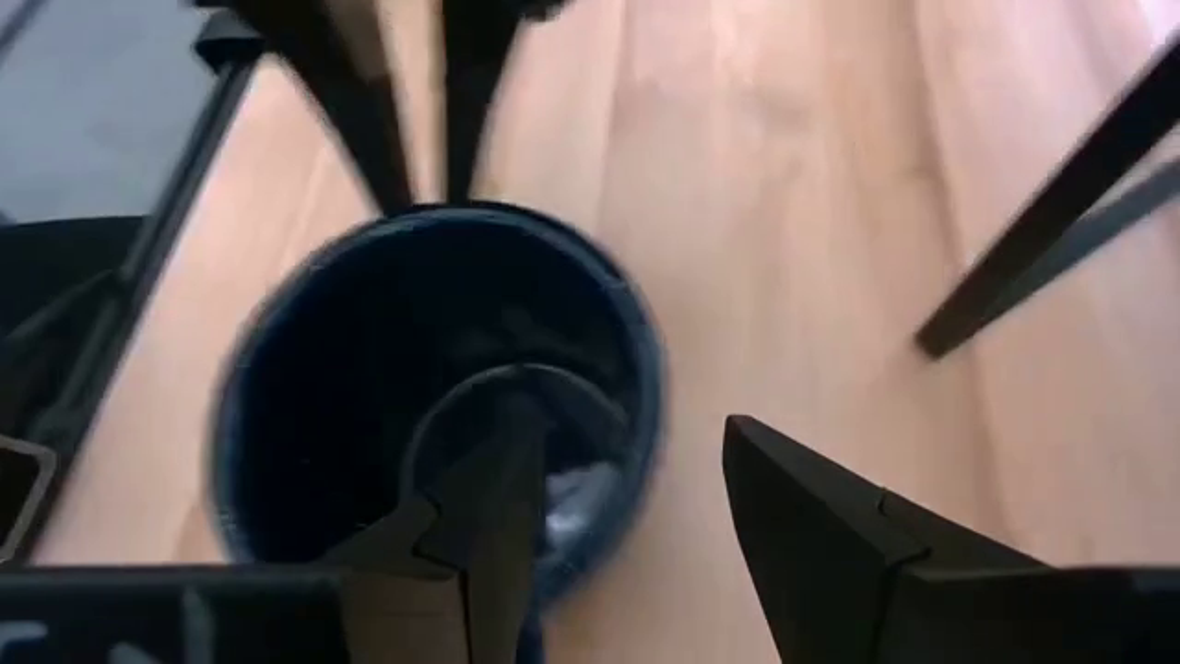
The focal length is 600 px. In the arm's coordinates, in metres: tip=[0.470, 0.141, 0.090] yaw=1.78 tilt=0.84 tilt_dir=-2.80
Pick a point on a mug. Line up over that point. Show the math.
Mug: pixel (371, 369)
Where the gripper would land: (651, 459)
Gap right in the picture ≈ -0.081 m
Gap up in the picture ≈ 0.037 m
Picture right, in the arm's axes = (cos(yaw), sin(yaw)) = (cos(1.78), sin(1.78)) = (-0.208, 0.978)
Picture up, in the arm's axes = (-sin(yaw), cos(yaw)) = (-0.978, -0.208)
Move = gap right × picture right + gap up × picture up = -0.081 × (-0.208, 0.978) + 0.037 × (-0.978, -0.208) = (-0.019, -0.087) m
Target = tip + move = (0.470, 0.141) + (-0.019, -0.087) = (0.451, 0.054) m
Length of the move = √((-0.019)² + (-0.087)²) = 0.089 m
Already lined up (within 0.02 m)? 0.089 ≥ 0.02, so no
